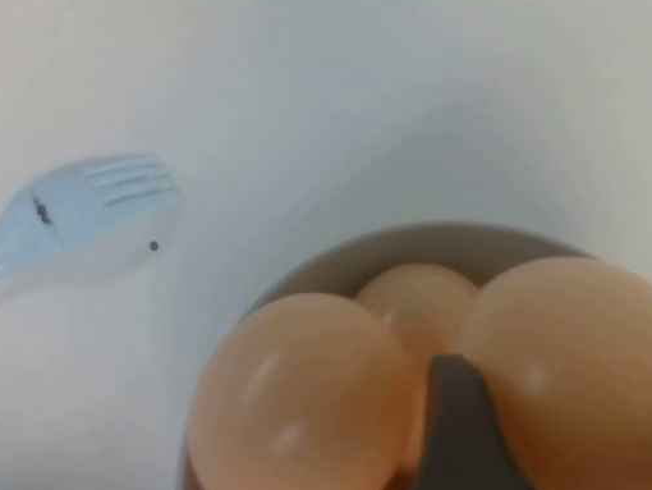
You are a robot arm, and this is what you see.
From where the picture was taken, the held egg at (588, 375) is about 12.1 centimetres away.
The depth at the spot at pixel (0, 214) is 25.0 centimetres.
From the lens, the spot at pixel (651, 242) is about 24.3 centimetres away.
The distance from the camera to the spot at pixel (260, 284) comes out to 23.8 centimetres.
